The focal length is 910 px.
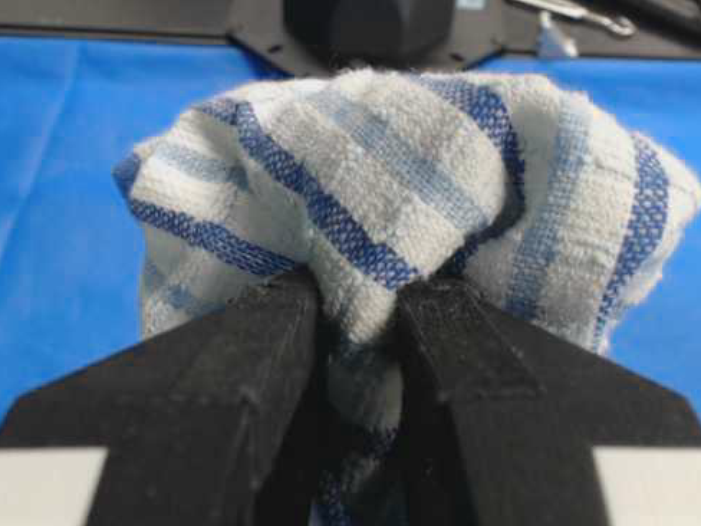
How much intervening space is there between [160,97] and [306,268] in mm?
503

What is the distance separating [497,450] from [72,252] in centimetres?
46.3

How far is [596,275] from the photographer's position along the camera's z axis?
0.13 meters

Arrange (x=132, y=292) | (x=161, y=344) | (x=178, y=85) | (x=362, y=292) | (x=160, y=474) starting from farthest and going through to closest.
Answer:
(x=178, y=85) → (x=132, y=292) → (x=362, y=292) → (x=161, y=344) → (x=160, y=474)

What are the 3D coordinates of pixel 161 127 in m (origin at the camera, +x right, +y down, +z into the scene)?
(-0.124, -0.089, 0.599)

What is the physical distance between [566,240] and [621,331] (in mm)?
376

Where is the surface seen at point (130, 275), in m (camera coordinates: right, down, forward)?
(-0.121, 0.007, 0.502)

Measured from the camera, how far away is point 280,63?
62.7 centimetres

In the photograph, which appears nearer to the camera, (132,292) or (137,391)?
(137,391)

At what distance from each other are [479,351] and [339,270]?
0.103 feet

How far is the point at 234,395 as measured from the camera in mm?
93

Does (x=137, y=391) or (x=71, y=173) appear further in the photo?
(x=71, y=173)

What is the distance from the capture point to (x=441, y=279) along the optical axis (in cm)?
14.6

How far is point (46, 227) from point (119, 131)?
0.10 metres

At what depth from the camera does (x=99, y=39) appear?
2.184ft

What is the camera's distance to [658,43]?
0.71 m

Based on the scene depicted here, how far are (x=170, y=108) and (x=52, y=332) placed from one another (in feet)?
0.67

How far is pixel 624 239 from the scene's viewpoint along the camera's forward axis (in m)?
0.12

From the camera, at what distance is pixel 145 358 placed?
105 mm

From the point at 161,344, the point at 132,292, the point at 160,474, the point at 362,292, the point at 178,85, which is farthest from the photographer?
the point at 178,85

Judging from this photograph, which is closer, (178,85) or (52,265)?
(52,265)

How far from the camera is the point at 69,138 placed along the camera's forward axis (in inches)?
23.10

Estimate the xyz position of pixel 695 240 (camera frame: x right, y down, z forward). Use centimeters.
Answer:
(20.3, -1.3, 53.8)
